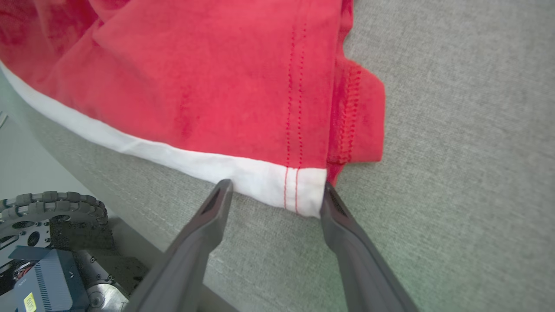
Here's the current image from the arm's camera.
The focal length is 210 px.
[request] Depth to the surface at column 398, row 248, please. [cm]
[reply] Approximately 8.6 cm
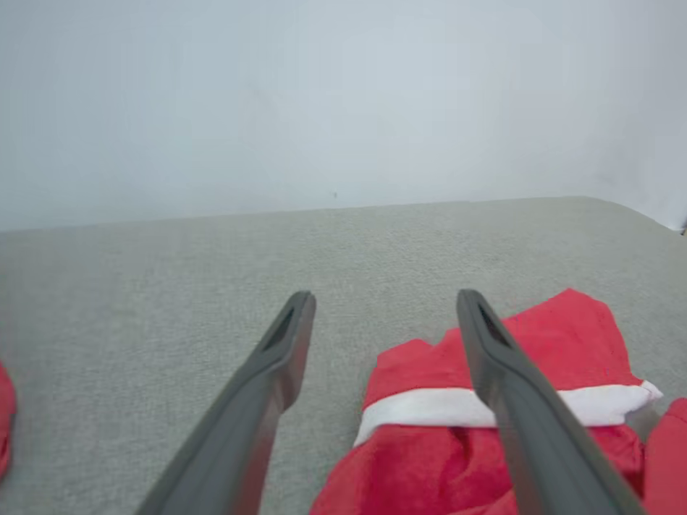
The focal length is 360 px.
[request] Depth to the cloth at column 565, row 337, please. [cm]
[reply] Approximately 21.8 cm
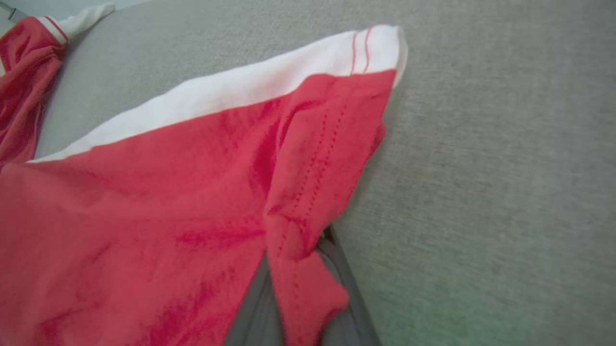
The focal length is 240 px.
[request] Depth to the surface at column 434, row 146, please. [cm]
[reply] Approximately 10.7 cm
